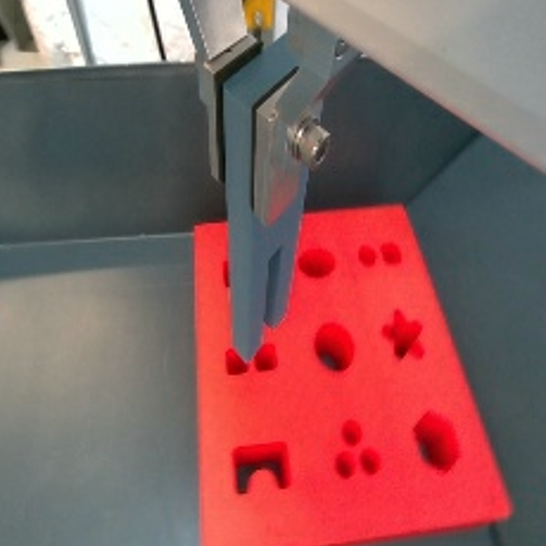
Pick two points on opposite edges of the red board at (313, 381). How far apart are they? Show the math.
Real size: about 22.9 cm
Opposite edges: (198, 393), (460, 366)
Size in the image = sqrt((460 - 198)^2 + (393 - 366)^2) = 263 px
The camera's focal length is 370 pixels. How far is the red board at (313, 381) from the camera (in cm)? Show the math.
Distance from the camera = focal length * real size / size in the image = 370 * 22.9 / 263 = 32.2 cm
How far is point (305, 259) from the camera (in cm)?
38.3
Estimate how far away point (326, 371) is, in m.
0.320
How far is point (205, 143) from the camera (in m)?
0.395
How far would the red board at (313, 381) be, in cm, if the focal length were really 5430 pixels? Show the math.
Distance from the camera = focal length * real size / size in the image = 5430 * 22.9 / 263 = 472.8 cm
